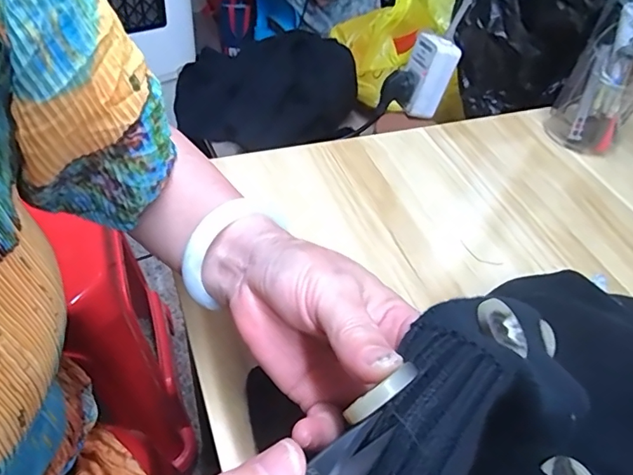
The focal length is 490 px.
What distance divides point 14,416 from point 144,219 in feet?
0.45

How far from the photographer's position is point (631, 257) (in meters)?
0.47

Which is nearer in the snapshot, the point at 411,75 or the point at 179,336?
the point at 411,75

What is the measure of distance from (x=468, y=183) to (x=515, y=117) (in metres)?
0.15

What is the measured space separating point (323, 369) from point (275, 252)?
0.188ft

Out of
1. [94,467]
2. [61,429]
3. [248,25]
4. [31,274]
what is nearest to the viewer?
[31,274]

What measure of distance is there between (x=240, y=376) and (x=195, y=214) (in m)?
0.13

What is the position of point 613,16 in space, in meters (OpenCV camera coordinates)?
(0.284, -0.212, 0.515)

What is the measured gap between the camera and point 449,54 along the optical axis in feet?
2.01

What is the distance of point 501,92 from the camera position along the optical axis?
659 mm

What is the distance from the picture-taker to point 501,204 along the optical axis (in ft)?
1.65

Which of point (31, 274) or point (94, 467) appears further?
point (94, 467)

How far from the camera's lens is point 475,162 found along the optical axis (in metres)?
0.55

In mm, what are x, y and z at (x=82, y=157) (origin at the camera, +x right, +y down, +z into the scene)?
(-123, -41, 249)

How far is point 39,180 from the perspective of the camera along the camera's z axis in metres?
0.23

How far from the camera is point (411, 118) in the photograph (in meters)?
0.66

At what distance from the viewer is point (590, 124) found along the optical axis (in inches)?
22.10

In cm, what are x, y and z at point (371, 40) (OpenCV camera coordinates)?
(8.5, -31.6, 82.8)

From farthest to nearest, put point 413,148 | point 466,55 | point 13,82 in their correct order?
point 466,55, point 413,148, point 13,82

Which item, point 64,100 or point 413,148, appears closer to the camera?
point 64,100

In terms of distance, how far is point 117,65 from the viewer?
0.23 meters

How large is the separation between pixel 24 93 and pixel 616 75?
0.54m

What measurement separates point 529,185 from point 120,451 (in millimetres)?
475
